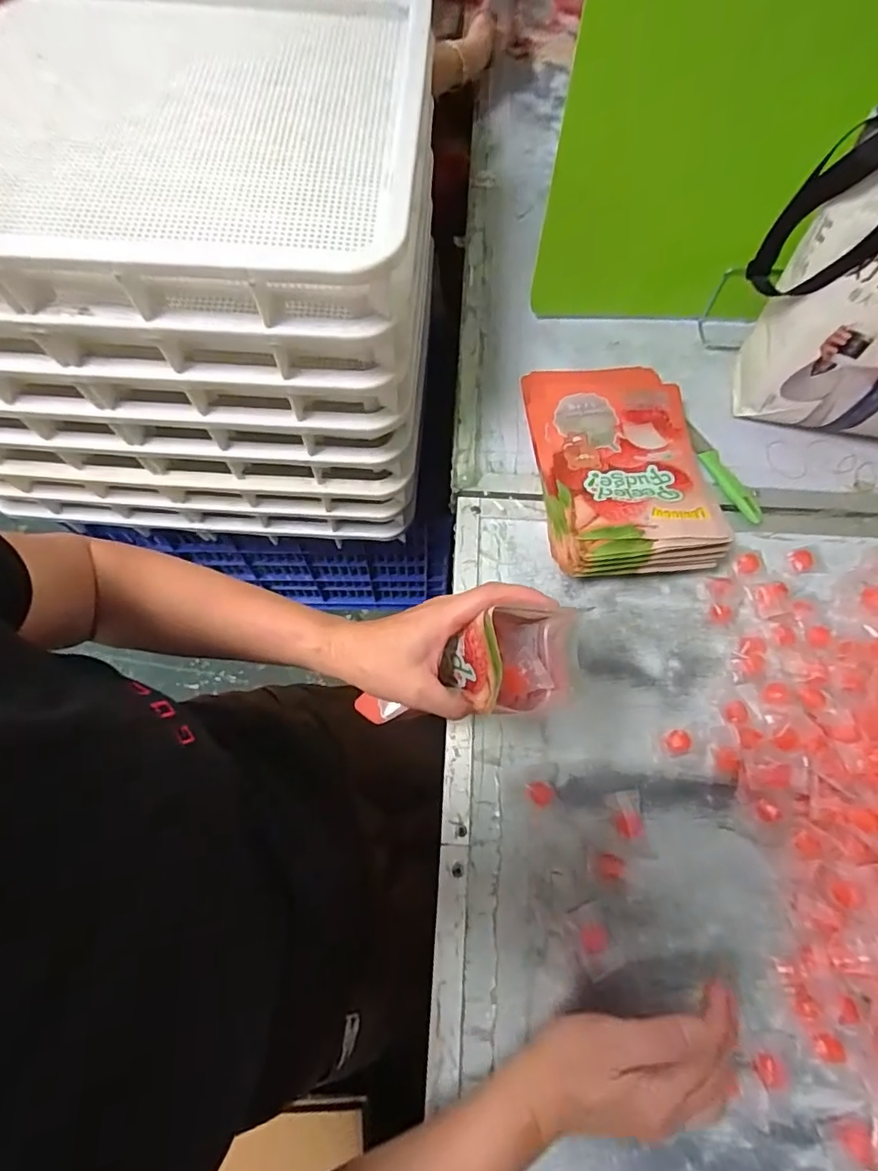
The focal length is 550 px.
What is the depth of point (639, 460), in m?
0.580
